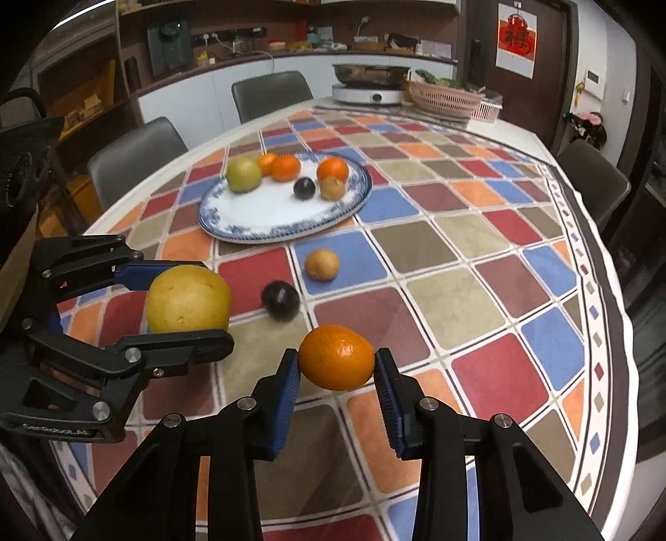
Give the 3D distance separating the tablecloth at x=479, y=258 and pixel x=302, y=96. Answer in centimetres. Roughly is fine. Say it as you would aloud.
one hundred four centimetres
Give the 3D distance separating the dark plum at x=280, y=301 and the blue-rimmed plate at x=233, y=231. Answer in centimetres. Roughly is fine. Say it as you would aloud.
twelve centimetres
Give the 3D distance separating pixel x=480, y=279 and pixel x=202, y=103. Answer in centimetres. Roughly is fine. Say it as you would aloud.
one hundred twenty-six centimetres
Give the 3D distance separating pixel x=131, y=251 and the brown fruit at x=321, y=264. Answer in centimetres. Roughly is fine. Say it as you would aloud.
fourteen centimetres
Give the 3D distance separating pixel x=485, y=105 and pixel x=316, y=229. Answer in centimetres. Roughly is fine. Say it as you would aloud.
eighty-five centimetres
